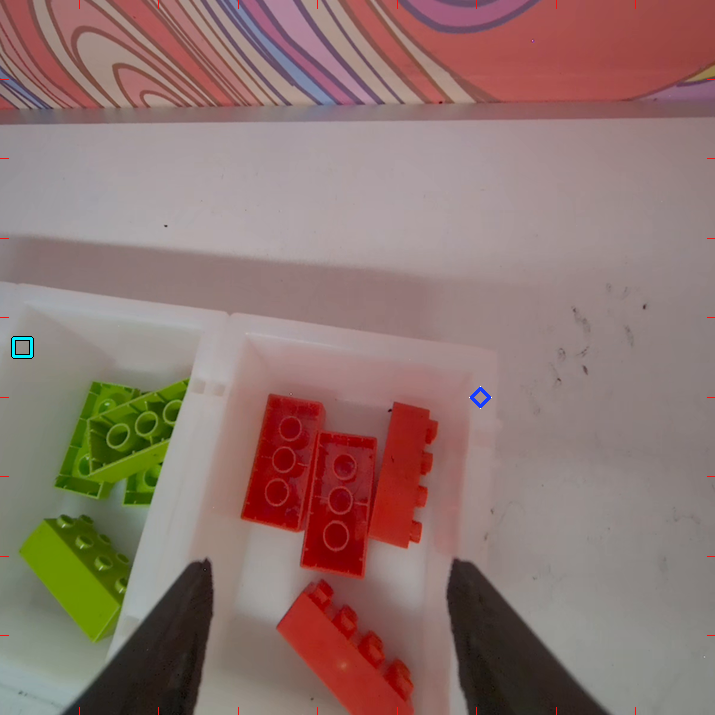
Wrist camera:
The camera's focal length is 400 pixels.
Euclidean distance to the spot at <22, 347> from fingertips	20.0 cm
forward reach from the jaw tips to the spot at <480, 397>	7.5 cm
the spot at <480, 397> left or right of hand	right
